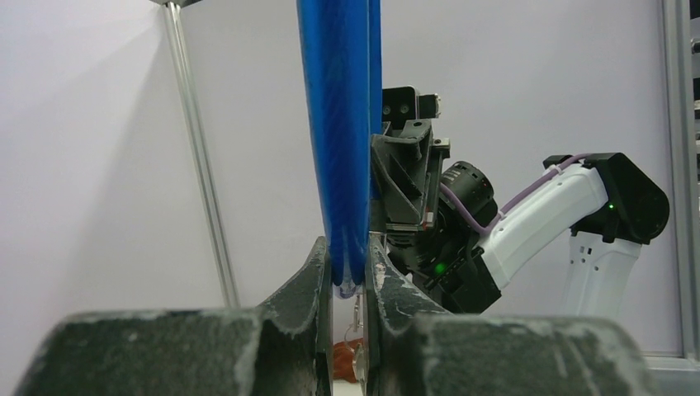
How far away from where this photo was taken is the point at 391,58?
75.5cm

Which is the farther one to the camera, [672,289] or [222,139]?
[222,139]

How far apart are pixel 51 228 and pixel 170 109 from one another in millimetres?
394

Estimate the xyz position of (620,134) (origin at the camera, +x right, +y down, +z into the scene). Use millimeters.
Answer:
(496, -122, 661)

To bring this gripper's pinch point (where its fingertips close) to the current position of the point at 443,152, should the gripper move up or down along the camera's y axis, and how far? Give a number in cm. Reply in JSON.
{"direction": "up", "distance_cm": 6.0}

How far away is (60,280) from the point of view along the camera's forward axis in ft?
2.024

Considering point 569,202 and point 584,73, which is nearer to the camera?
point 569,202

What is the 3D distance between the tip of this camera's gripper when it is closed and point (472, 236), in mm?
253

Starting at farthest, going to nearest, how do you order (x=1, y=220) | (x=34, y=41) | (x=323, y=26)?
(x=34, y=41)
(x=1, y=220)
(x=323, y=26)

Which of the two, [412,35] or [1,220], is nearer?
[1,220]

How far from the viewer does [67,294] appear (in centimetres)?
62.2

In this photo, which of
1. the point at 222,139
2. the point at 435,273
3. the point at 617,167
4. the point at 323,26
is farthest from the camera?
the point at 222,139

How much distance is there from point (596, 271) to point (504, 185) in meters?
0.324

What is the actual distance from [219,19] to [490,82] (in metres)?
0.656

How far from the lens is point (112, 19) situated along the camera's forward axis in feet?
2.524

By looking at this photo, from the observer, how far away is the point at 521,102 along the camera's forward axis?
699 mm

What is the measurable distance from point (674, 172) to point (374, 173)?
69.9 centimetres

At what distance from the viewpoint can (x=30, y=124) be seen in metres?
0.606

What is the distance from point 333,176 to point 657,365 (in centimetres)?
85.8

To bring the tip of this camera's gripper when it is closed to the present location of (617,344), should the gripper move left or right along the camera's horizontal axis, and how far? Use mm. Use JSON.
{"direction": "right", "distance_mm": 27}

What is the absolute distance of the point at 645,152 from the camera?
65.4cm

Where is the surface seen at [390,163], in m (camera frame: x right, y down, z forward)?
(0.025, -0.025, 0.251)

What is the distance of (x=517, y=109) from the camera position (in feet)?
2.305

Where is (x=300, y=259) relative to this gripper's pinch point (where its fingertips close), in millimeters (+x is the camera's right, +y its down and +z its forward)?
(-140, 135, 760)

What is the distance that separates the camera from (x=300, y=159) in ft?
2.834

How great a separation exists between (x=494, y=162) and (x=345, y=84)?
0.714m

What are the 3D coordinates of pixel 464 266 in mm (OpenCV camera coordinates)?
(107, 67, 351)
